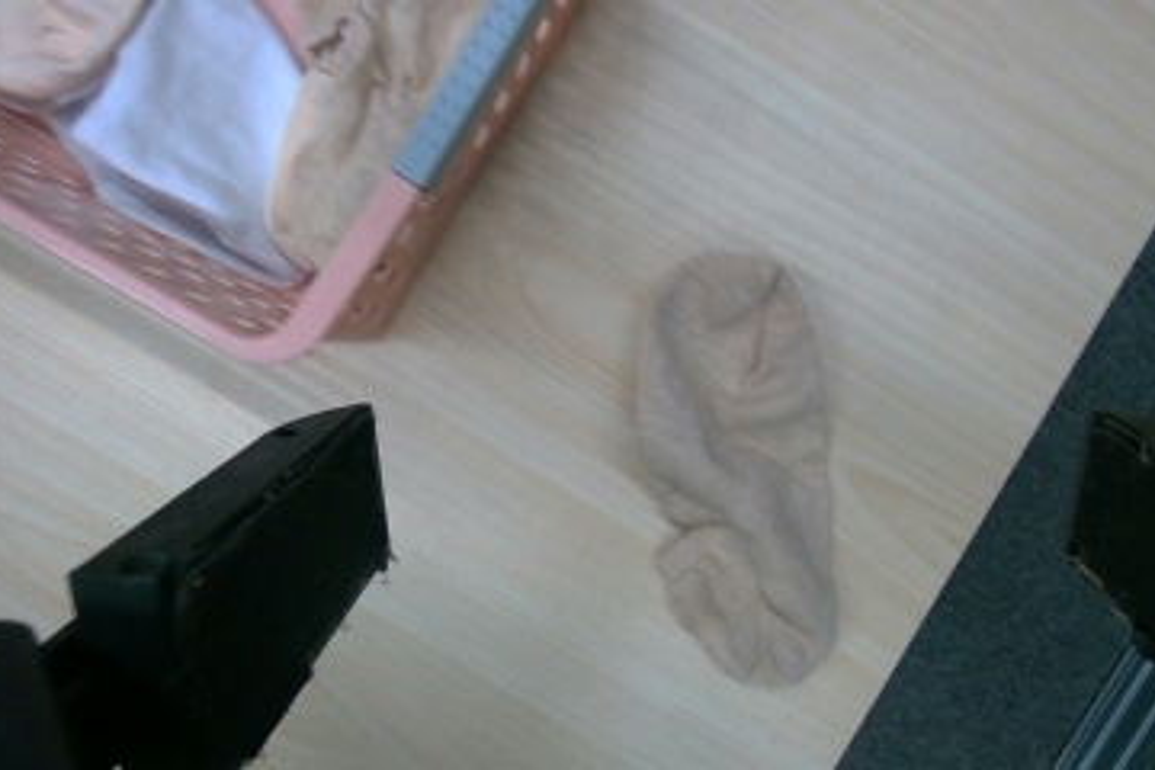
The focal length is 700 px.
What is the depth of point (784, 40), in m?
0.278
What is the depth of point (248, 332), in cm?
19.8
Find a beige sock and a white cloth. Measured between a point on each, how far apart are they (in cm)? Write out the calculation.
Beige sock: at (736, 460), depth ≈ 27.7 cm
White cloth: at (190, 123), depth ≈ 24.5 cm
Gap in the image plane ≈ 23.2 cm
Depth gap = 27.7 - 24.5 = 3.2 cm
Straight-line distance = √(gap in the image plane² + depth gap²) = √(23.2² + 3.2²) = 23.4 cm
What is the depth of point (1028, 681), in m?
0.975
